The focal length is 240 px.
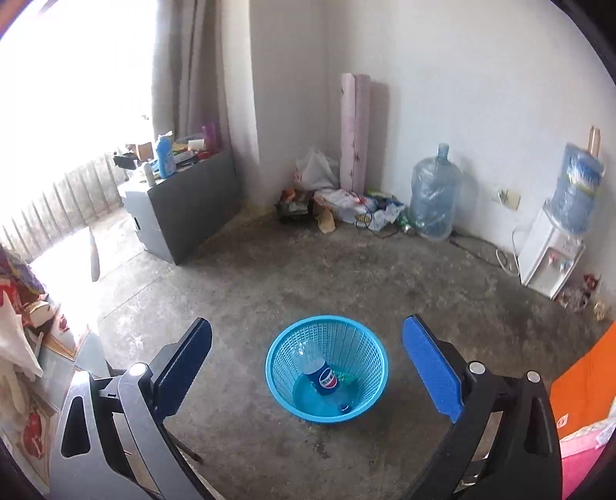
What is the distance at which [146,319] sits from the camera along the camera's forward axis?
76.3cm

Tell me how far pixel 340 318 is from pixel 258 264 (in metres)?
0.562

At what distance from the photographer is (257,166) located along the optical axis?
121.0 cm

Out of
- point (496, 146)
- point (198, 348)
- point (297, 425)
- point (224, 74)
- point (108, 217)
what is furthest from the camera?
point (108, 217)

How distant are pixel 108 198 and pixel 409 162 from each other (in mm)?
2493

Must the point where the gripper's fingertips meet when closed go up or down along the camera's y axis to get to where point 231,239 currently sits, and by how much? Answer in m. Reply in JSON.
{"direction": "up", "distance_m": 0.112}

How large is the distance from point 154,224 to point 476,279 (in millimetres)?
1444

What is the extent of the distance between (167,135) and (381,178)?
1.223 m

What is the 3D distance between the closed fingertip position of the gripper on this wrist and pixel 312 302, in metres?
0.716

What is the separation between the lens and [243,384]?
59.2 centimetres

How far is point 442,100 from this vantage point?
903 mm

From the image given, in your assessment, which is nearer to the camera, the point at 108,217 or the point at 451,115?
the point at 451,115

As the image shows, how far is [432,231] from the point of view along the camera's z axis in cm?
109.1

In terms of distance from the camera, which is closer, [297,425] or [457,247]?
[297,425]

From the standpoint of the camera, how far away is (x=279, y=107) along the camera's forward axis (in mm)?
1110

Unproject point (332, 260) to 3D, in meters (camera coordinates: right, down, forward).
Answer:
(0.115, 0.026, 1.007)

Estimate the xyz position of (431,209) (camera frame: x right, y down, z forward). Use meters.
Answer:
(0.613, -0.220, 1.038)

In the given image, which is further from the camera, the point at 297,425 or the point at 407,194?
the point at 407,194

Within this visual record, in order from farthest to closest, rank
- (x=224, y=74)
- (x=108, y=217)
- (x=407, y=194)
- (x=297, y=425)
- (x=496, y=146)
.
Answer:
1. (x=108, y=217)
2. (x=407, y=194)
3. (x=224, y=74)
4. (x=496, y=146)
5. (x=297, y=425)

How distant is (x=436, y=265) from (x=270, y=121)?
1.086 metres

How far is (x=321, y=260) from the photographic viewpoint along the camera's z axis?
1010mm

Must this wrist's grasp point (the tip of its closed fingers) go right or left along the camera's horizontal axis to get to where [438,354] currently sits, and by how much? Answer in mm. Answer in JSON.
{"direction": "right", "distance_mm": 49}

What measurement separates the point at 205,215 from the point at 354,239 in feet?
2.451

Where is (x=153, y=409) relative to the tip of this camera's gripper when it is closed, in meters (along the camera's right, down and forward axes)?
(-0.050, 0.014, -0.077)

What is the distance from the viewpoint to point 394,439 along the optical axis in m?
0.441

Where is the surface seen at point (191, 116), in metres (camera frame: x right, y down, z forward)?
(-0.664, -0.799, 1.097)

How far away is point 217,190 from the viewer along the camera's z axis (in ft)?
3.773
